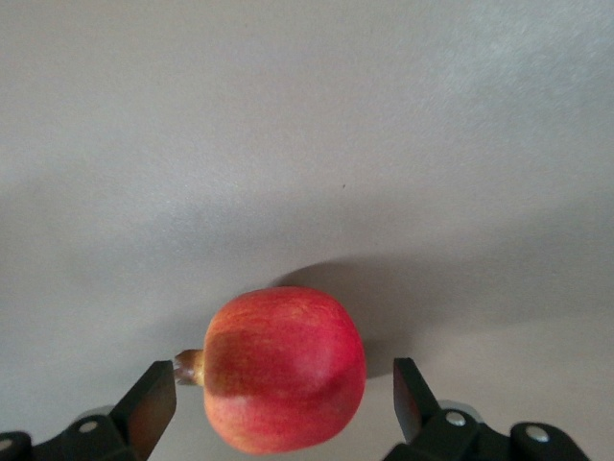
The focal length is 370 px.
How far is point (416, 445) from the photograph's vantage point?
3.52 inches

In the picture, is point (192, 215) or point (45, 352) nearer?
point (192, 215)

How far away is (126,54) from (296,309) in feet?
0.548

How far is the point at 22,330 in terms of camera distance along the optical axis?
0.851 feet

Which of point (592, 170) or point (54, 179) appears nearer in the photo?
point (592, 170)

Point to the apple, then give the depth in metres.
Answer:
(282, 371), 0.149 metres

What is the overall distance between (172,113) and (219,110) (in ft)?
0.092

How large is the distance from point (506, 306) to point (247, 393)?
0.133 meters

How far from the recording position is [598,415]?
0.187 meters

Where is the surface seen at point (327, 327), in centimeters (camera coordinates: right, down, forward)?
(0.8, 4.1, 16.1)

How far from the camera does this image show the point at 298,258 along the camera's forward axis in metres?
0.205

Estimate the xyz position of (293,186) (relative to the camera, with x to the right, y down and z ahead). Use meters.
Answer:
(-0.009, -0.024, 0.198)

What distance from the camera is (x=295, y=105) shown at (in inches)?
7.46

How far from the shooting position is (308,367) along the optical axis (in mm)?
150

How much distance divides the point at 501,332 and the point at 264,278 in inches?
5.08

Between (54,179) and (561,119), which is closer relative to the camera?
(561,119)

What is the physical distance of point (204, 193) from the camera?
0.687 feet

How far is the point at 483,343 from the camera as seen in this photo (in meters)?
0.193
